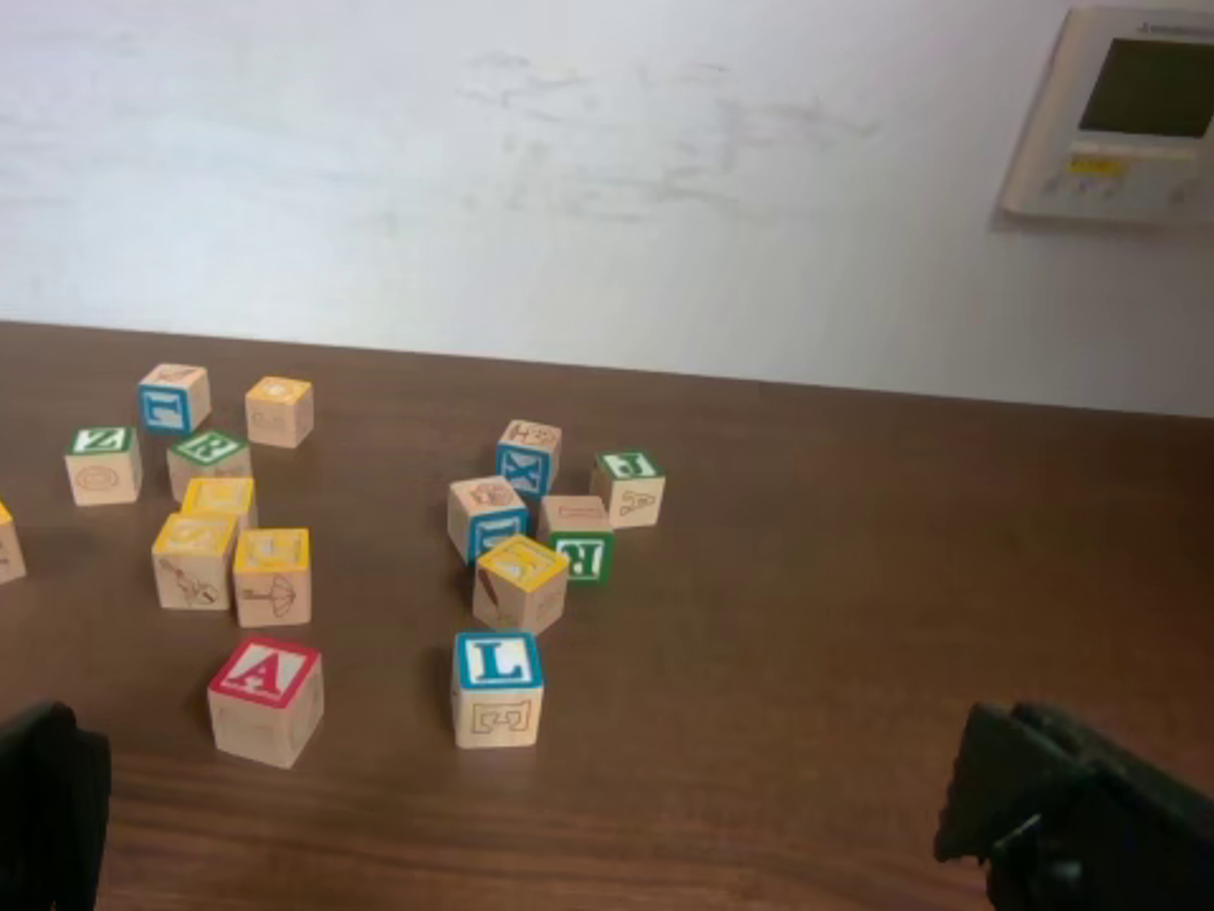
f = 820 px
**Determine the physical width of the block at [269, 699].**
1.6 in wide.

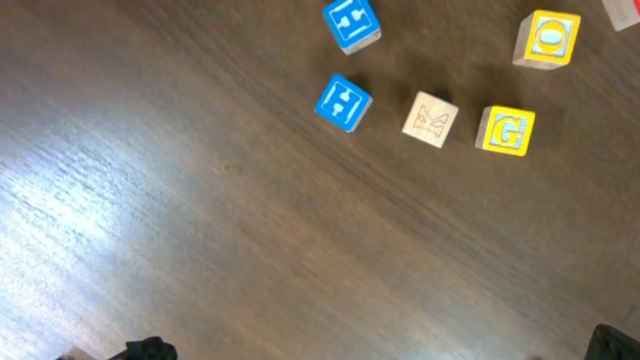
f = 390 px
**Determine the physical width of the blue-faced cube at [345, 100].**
1.2 in wide.

